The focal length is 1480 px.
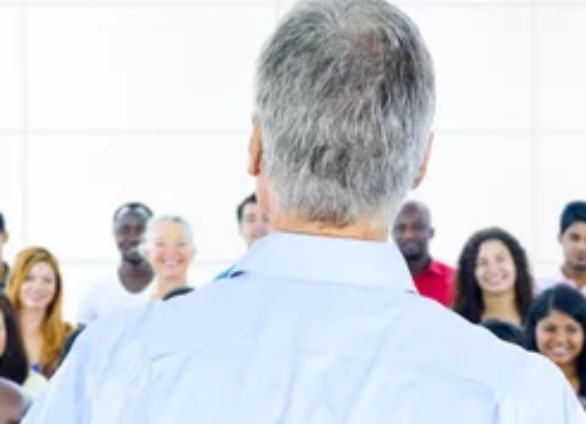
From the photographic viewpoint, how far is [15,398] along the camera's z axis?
11.4ft

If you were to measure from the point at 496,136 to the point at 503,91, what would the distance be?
0.25 meters

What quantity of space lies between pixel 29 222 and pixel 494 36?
2.75m

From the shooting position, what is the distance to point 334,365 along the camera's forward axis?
1136 mm

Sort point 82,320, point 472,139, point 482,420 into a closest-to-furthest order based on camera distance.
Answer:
point 482,420 → point 82,320 → point 472,139

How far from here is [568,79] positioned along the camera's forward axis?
8125 mm

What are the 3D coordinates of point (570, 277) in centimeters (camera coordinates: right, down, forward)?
(116, 27, 611)

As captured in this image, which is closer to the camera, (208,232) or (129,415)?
(129,415)

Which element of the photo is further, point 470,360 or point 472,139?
point 472,139

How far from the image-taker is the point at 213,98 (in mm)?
8295

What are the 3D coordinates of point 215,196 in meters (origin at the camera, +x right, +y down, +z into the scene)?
(-0.42, -0.08, 8.21)

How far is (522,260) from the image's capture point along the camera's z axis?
17.3 feet

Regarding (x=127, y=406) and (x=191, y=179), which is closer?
(x=127, y=406)

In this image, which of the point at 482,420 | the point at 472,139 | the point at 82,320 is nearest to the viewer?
the point at 482,420

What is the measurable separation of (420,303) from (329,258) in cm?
8

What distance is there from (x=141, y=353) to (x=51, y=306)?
460cm

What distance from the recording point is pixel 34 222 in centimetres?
827

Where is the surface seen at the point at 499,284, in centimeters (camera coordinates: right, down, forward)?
(73, 26, 522)

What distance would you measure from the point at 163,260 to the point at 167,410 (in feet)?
16.0

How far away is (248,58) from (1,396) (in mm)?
4997

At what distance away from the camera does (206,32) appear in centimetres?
829

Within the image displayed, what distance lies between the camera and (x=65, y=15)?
27.4 feet

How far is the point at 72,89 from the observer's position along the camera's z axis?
27.3ft
